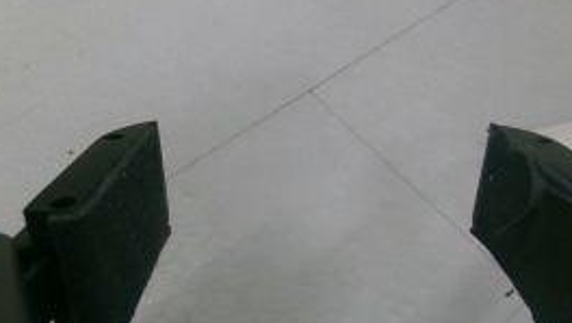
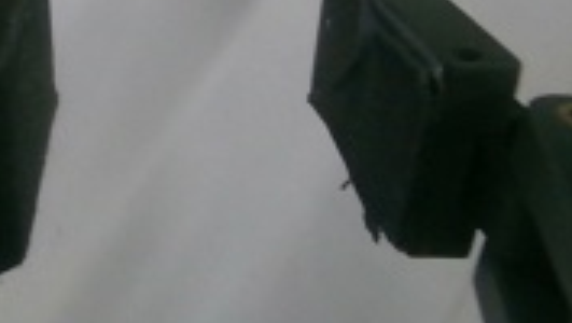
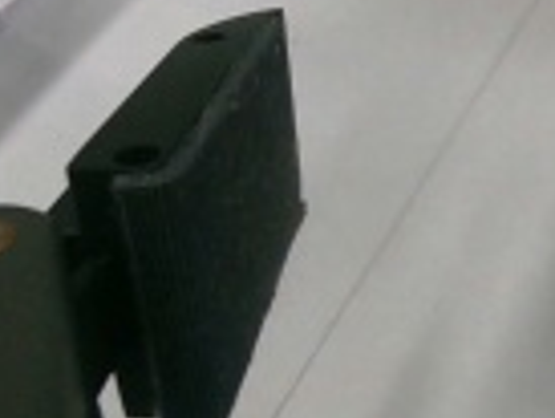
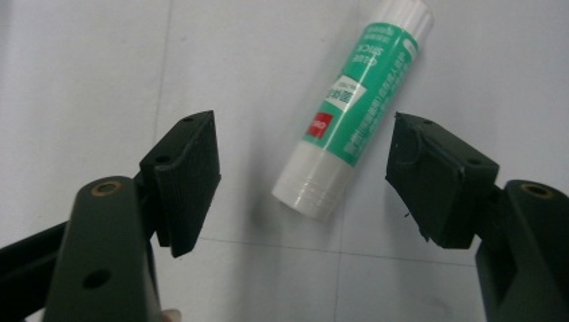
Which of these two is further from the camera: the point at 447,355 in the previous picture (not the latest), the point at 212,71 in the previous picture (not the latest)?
point at 447,355 in the previous picture (not the latest)

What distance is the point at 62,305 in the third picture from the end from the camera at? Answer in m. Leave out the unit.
0.16

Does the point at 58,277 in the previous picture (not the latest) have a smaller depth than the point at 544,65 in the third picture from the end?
Yes.

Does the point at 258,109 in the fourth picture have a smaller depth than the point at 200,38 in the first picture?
Yes.

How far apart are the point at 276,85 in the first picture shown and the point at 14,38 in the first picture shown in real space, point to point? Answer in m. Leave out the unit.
0.10

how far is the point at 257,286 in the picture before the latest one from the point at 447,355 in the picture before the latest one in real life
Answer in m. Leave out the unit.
0.09

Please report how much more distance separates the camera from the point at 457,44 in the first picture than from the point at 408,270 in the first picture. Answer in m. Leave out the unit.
0.05

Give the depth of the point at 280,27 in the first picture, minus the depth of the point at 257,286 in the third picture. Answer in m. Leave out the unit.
0.08

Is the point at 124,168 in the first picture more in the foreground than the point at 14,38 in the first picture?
Yes.

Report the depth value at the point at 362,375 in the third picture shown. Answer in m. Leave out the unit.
0.18

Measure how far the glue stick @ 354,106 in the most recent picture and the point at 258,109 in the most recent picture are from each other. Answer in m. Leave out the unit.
0.05

